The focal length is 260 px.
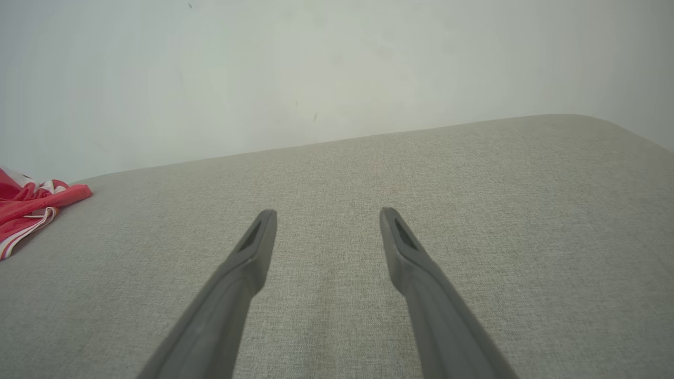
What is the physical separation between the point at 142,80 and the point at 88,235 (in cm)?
42.1

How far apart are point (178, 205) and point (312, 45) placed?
38.1cm

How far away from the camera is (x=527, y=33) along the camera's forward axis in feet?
1.447

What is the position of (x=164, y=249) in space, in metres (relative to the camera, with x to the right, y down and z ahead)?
(-0.171, 0.039, 0.252)

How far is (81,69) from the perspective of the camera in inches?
21.44

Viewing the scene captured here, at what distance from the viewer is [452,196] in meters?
0.246

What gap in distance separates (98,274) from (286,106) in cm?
44.2

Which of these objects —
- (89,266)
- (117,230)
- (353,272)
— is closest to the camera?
(353,272)

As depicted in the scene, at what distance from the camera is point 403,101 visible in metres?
0.528

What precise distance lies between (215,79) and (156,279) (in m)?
0.470

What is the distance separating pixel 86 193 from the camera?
0.402m

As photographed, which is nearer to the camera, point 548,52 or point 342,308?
point 342,308

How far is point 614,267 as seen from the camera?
0.538 feet

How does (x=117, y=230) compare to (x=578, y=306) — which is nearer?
(x=578, y=306)

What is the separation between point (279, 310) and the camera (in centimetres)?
18.3

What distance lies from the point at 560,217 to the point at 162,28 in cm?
69.8

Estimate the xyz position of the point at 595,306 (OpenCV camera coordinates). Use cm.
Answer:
(15.6, 5.8, 14.9)

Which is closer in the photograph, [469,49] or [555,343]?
[555,343]

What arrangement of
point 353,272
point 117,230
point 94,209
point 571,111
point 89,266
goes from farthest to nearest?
point 571,111 → point 94,209 → point 117,230 → point 89,266 → point 353,272

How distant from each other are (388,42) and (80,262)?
558mm

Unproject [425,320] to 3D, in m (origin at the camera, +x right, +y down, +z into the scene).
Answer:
(0.024, 0.030, 0.069)

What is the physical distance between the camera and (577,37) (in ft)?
1.424

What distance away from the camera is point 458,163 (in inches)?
11.41
